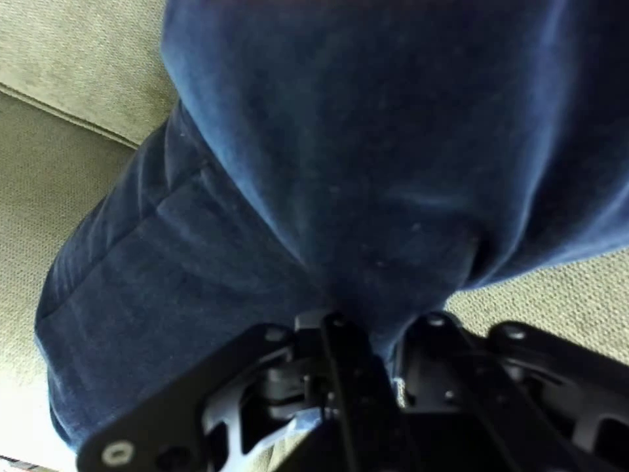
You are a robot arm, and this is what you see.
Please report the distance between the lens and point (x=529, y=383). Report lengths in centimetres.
Around 12.0cm.
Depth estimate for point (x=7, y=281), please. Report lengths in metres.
Around 0.429m.
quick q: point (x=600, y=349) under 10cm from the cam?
Nope.
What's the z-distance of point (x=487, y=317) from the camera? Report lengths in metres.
Around 0.355m.
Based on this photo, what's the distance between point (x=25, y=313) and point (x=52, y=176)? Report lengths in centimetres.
Around 14.7cm.
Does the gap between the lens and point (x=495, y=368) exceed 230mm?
Nope.
